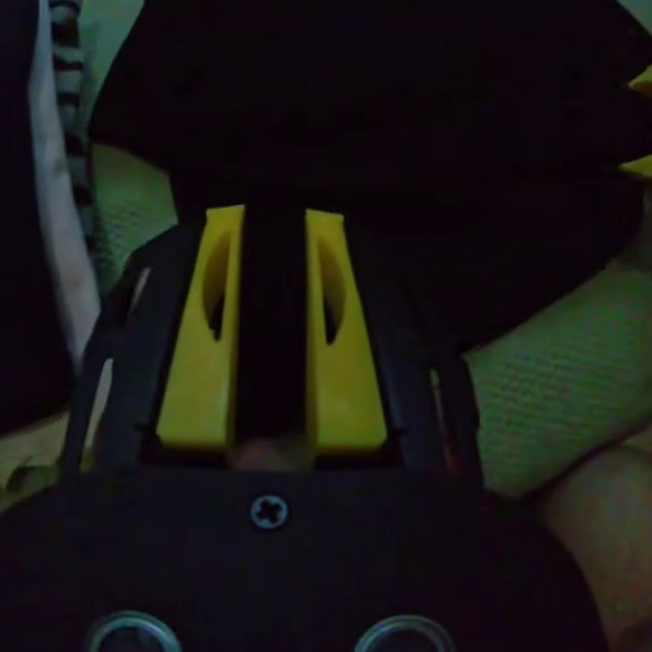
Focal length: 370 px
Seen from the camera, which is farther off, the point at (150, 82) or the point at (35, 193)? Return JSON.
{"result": "point at (150, 82)"}

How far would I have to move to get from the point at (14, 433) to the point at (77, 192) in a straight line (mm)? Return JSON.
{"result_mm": 184}

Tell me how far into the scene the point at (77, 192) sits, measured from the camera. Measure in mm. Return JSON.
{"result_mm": 225}

